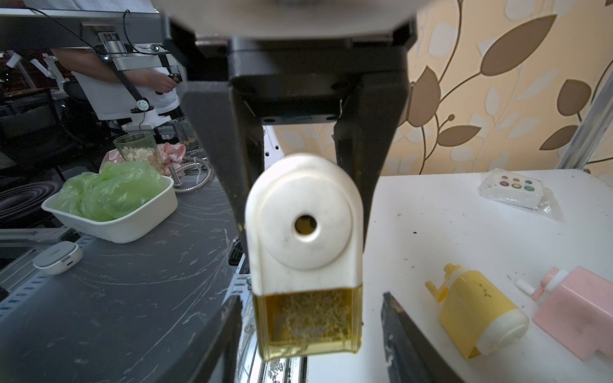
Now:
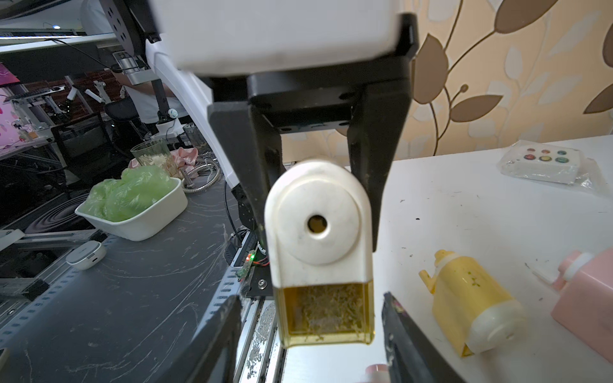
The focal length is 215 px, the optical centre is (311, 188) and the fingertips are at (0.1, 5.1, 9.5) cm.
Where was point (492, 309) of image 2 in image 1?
[503, 316]
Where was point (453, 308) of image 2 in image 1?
[464, 315]
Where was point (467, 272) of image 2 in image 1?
[479, 284]
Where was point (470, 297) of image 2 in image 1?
[483, 306]
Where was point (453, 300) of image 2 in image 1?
[465, 308]
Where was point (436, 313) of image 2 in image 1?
[443, 319]
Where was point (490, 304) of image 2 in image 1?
[501, 312]
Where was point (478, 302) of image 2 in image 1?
[490, 310]
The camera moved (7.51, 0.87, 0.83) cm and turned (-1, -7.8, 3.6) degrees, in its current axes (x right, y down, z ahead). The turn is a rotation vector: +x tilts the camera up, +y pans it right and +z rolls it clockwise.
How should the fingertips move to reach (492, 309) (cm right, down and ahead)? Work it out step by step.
Same point in image 1: (503, 316)
Lens distortion: small
Without the rotation = (503, 316) rotated by (1, 7.8, -3.6) degrees = (570, 315)
Shift in x = 570 - 492 = 78 px
Pixels from centre = 570 - 311 = 259 px
Depth = (focal length × move right - pixels from centre × move ahead) / shift = (215 × 7.51 - 259 × 0.83) / 78 = (1614.65 - 214.97) / 78 = 1399.68 / 78 = 17.9 cm
Right of the camera ≈ 15.1 cm
Down from the camera ≈ 9.5 cm
From the fingertips = (right, down, depth) - fingertips = (15.1, 9.5, 17.9) - (0.1, 5.1, 9.5) = (15.0, 4.4, 8.4) cm
Between the fingers? no
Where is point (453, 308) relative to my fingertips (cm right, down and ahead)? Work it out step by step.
Same point in image 1: (464, 315)
Lens distortion: small
Without the rotation = (464, 315) rotated by (1, 7.8, -3.6) degrees = (520, 313)
Shift in x = 520 - 453 = 67 px
Pixels from centre = 520 - 311 = 209 px
Depth = (focal length × move right - pixels from centre × move ahead) / shift = (215 × 7.51 - 209 × 0.83) / 67 = (1614.65 - 173.47) / 67 = 1441.18 / 67 = 21.5 cm
Right of the camera ≈ 14.1 cm
Down from the camera ≈ 11.3 cm
From the fingertips = (right, down, depth) - fingertips = (14.1, 11.3, 21.5) - (0.1, 5.1, 9.5) = (14.0, 6.2, 12.0) cm
Between the fingers? no
